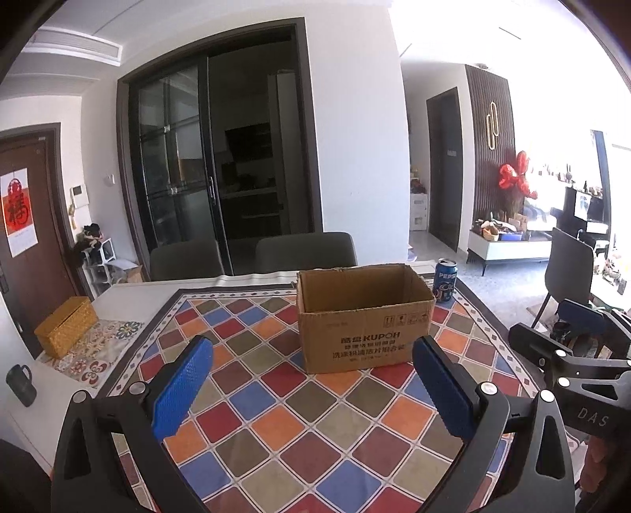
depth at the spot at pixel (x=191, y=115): 133 centimetres
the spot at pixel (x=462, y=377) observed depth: 7 centimetres
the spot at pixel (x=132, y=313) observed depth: 65 centimetres
